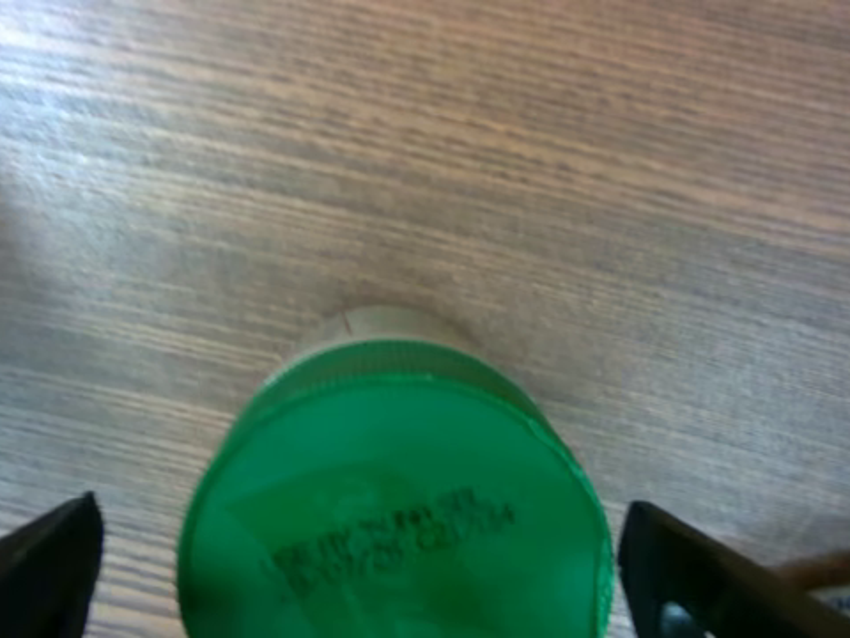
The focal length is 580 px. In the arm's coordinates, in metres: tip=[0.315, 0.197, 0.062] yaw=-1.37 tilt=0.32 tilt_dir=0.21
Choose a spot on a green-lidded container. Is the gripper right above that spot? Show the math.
Green-lidded container: pixel (394, 463)
Going straight down, the gripper lands at: (359, 528)
Error right in the image ≈ 0.004 m
Error up in the image ≈ 0.015 m
Image right, in the arm's axes = (cos(yaw), sin(yaw)) = (cos(-1.37), sin(-1.37)) = (0.199, -0.980)
Image up, in the arm's axes = (-sin(yaw), cos(yaw)) = (0.980, 0.199)
Move = error right · image right + error up · image up = 0.004 · (0.199, -0.980) + 0.015 · (0.980, 0.199) = (0.015, -0.001) m
Target = tip + move = (0.315, 0.197) + (0.015, -0.001) = (0.330, 0.196) m
Distance to move = √(0.015² + (-0.001)²) = 0.015 m
Lined up (within 0.02 m)? 0.015 < 0.02, so yes
